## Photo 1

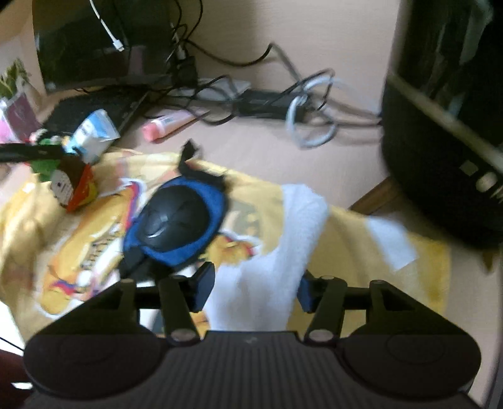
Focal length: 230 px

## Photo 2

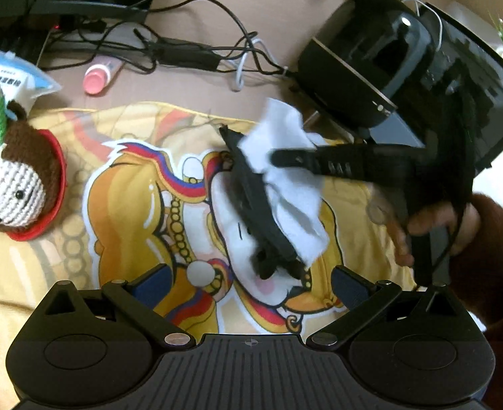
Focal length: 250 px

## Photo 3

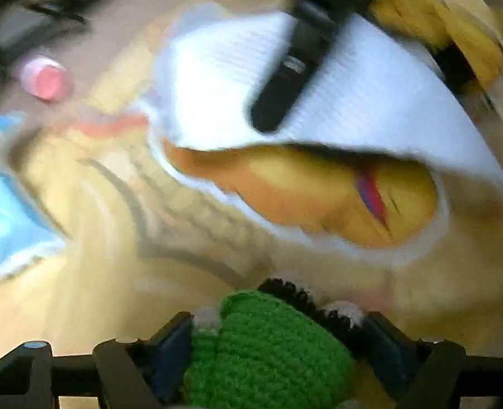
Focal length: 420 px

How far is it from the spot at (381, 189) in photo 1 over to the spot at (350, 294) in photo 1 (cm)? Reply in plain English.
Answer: The segment joining the spot at (381, 189) in photo 1 and the spot at (350, 294) in photo 1 has a length of 16.6 cm.
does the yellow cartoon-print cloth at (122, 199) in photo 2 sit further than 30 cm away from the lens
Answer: No.
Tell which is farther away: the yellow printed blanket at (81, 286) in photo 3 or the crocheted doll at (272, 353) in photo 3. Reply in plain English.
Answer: For the yellow printed blanket at (81, 286) in photo 3 versus the crocheted doll at (272, 353) in photo 3, the deeper object is the yellow printed blanket.
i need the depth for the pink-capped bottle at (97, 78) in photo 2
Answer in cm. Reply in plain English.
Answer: The estimated depth of the pink-capped bottle at (97, 78) in photo 2 from the camera is 21.5 cm.
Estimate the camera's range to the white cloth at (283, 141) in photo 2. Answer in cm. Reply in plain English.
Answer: Looking through the camera, the white cloth at (283, 141) in photo 2 is about 24.3 cm away.
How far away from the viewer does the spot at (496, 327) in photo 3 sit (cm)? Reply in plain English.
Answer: From the lens, the spot at (496, 327) in photo 3 is about 15.0 cm away.
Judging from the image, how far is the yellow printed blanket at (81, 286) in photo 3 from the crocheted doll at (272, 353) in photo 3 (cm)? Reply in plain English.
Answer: Measured in 3D, the distance from the yellow printed blanket at (81, 286) in photo 3 to the crocheted doll at (272, 353) in photo 3 is 11.6 cm.
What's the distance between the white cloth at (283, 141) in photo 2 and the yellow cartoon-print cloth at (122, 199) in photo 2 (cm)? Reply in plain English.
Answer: The Euclidean distance from the white cloth at (283, 141) in photo 2 to the yellow cartoon-print cloth at (122, 199) in photo 2 measures 15.9 cm.
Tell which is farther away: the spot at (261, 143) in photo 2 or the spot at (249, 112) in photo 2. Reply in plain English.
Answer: In terms of distance to the camera, between the spot at (261, 143) in photo 2 and the spot at (249, 112) in photo 2 the larger belongs to the spot at (249, 112) in photo 2.
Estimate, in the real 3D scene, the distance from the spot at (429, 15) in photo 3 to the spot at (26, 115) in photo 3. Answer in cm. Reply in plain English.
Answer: The spot at (429, 15) in photo 3 and the spot at (26, 115) in photo 3 sit about 31.6 cm from each other.
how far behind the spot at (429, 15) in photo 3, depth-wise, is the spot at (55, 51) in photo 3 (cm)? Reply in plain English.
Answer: Subtracting the depth of the spot at (429, 15) in photo 3 from that of the spot at (55, 51) in photo 3 gives 5.1 cm.
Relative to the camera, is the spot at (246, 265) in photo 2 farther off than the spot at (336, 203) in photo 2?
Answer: No.
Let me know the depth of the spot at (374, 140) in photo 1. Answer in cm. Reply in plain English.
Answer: From where the picture was taken, the spot at (374, 140) in photo 1 is about 32.3 cm away.
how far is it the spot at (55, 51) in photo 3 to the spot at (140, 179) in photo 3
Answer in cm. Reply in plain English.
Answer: The 3D distance between the spot at (55, 51) in photo 3 and the spot at (140, 179) in photo 3 comes to 19.7 cm.
